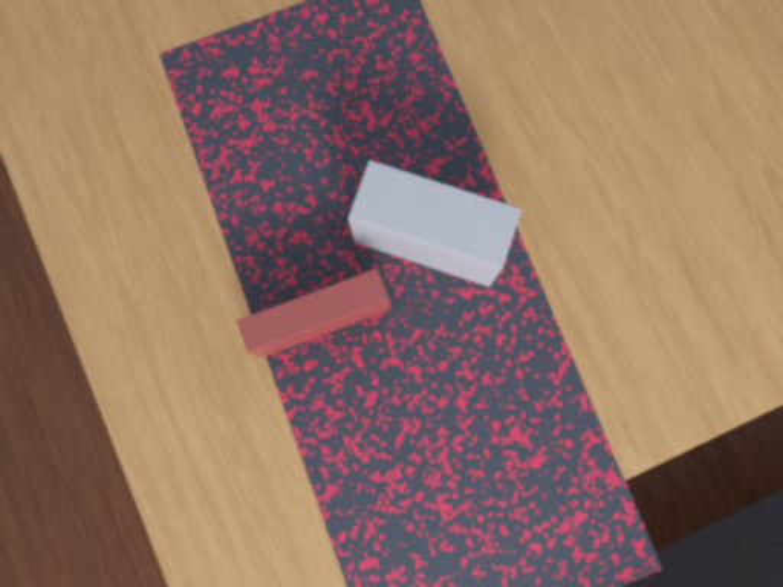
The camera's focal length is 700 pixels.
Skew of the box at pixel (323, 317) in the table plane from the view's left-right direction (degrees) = 21
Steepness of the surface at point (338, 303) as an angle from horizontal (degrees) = 0
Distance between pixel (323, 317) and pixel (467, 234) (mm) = 135
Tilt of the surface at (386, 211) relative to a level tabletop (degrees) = 0
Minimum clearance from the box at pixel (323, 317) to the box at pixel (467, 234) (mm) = 26
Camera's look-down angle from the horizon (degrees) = 81
